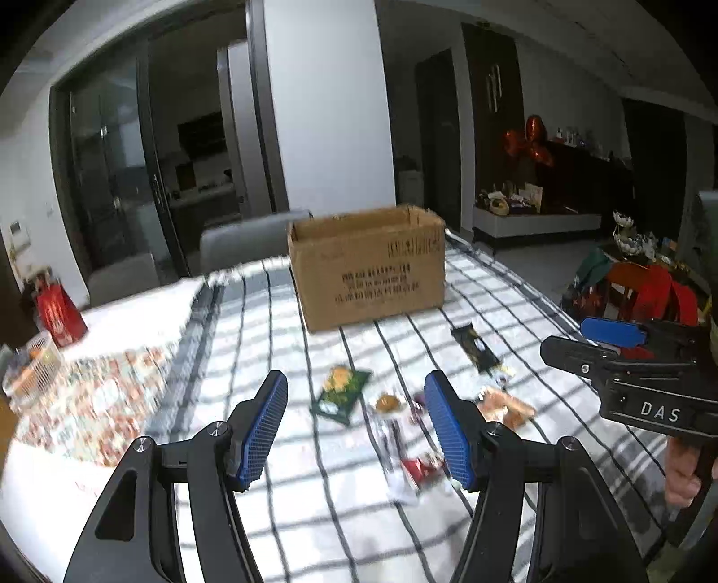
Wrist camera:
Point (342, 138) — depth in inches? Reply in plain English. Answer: Looks like 48.8 in.
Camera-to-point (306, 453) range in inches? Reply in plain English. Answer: 10.5 in or so.
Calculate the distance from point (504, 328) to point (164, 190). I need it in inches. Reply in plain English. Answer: roughly 68.5 in
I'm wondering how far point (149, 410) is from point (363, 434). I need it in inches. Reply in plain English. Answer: It's about 13.0 in.
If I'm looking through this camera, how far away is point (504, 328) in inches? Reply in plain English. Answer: Roughly 15.7 in from the viewpoint.
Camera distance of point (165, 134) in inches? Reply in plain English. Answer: Around 94.8 in.
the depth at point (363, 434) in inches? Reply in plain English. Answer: About 11.1 in.
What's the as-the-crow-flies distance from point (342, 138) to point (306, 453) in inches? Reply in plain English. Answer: Approximately 55.5 in.
